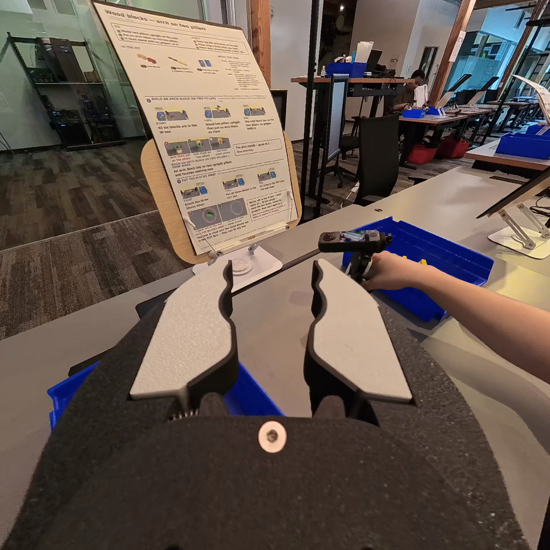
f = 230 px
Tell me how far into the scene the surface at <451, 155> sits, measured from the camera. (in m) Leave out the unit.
4.47
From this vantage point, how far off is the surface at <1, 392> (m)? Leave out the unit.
0.39
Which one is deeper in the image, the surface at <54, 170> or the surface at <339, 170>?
surface at <54, 170>
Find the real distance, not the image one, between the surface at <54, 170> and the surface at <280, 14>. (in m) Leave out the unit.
4.79
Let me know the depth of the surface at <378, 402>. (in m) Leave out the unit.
0.06
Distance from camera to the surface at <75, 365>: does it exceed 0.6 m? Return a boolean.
false
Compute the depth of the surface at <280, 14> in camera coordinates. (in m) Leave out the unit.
4.10
